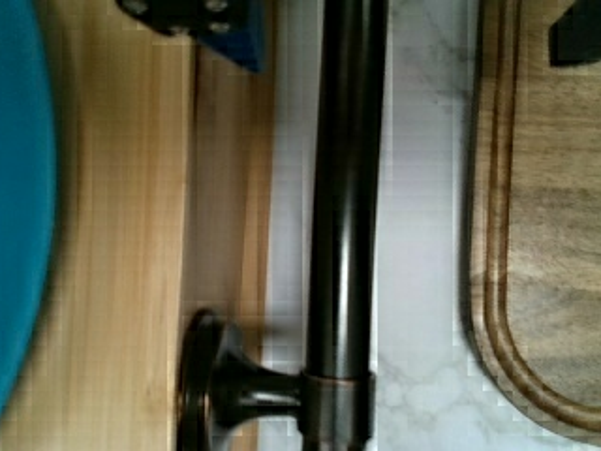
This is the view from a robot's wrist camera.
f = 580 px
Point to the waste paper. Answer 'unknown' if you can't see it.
unknown

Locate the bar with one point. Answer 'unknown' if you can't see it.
346,188

